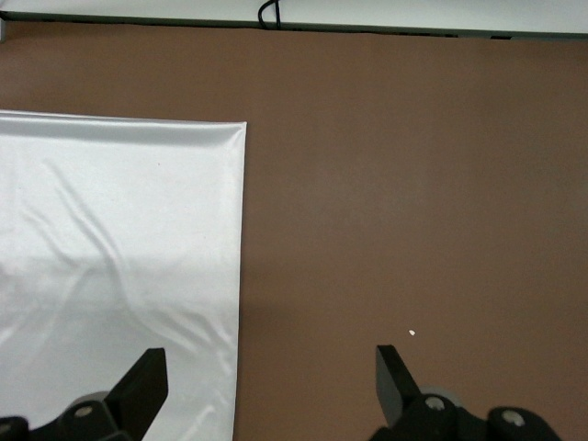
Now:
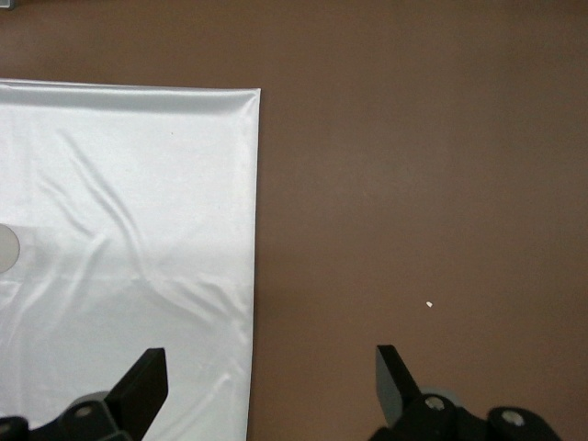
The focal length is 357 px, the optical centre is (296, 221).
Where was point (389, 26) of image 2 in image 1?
[370, 64]
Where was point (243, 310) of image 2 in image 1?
[228, 340]
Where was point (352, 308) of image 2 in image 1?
[336, 337]
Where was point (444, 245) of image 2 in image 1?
[425, 275]
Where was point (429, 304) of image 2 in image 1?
[412, 332]
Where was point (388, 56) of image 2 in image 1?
[369, 93]
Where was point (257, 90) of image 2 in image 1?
[243, 123]
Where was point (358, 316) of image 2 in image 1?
[343, 345]
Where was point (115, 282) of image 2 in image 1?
[98, 312]
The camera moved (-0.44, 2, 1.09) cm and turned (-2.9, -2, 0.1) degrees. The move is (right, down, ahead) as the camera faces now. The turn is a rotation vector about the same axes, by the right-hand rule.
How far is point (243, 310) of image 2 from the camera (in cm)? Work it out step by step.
Same point in image 1: (228, 340)
Lens distortion: small
With the camera's turn undone = (228, 340) rotated by (2.9, 2, -0.1) degrees = (242, 320)
Shift in y = 320 - 310 = 10 px
Pixels from centre = 320 - 221 = 99 px
Depth = (focal length * move down - pixels from centre * move ahead) / shift = (357 * 2 - 99 * 1.09) / 10 = (714 - 107.91) / 10 = 606.09 / 10 = 60.6 cm
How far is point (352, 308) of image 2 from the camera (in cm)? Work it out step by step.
Same point in image 1: (336, 337)
Lens distortion: small
With the camera's turn undone = (336, 337) rotated by (2.9, 2, -0.1) degrees = (348, 318)
Shift in y = 318 - 308 = 10 px
Pixels from centre = 318 - 221 = 97 px
Depth = (focal length * move down - pixels from centre * move ahead) / shift = (357 * 2 - 97 * 1.09) / 10 = (714 - 105.73) / 10 = 608.27 / 10 = 60.8 cm
